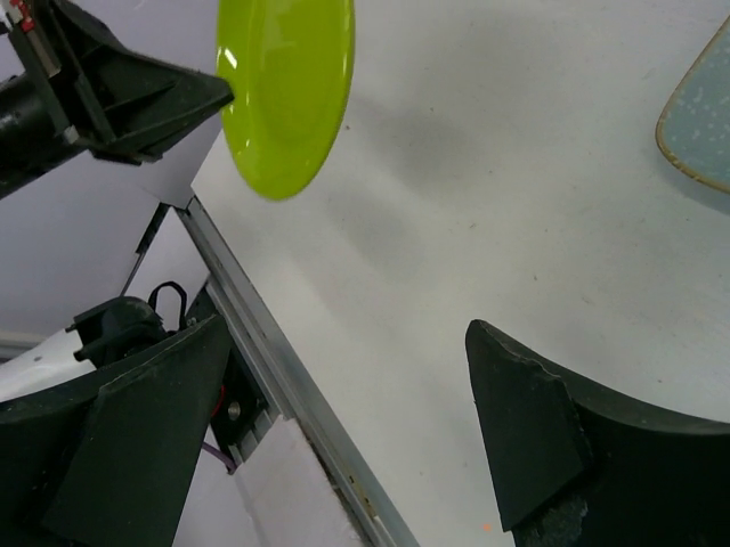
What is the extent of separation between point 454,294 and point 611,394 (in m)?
0.264

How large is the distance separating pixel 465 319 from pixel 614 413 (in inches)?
10.48

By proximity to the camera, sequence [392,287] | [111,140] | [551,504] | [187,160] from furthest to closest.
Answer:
[187,160] > [392,287] > [111,140] > [551,504]

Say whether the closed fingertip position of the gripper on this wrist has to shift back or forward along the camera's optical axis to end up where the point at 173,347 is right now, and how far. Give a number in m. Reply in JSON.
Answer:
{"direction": "back", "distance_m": 0.037}

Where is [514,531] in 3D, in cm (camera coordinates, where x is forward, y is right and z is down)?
(10.4, 3.5, 5.9)

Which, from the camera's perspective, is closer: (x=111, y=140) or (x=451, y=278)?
(x=111, y=140)

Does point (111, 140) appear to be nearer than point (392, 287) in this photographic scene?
Yes

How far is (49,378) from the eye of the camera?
38.8cm

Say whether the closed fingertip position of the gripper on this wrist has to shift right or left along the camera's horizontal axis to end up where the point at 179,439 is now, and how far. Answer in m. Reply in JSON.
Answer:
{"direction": "left", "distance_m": 0.041}

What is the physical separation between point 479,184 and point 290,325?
236 millimetres

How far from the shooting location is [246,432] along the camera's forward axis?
474 millimetres

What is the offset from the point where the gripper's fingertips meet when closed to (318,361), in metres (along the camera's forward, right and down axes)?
(0.278, -0.038, 0.061)

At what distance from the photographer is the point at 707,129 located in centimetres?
25.2

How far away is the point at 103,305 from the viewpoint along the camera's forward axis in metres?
0.444

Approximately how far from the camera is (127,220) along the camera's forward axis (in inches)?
27.56

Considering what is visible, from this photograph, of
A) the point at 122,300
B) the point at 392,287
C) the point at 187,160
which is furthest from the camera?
the point at 187,160

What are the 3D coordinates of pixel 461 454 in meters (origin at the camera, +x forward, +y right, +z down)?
(0.316, 0.068, 0.124)

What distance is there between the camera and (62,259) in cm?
67.6

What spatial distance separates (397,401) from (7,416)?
12.35 inches

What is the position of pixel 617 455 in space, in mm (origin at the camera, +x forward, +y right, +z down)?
(62, 35, 24)

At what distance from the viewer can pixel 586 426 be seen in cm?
7.1

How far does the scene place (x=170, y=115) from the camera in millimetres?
292

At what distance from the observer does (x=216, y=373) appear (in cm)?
13.9

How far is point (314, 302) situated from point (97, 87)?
0.252 metres

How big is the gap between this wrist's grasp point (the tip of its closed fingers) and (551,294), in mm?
201

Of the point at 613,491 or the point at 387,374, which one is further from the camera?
the point at 387,374

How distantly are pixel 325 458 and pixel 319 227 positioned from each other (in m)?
0.227
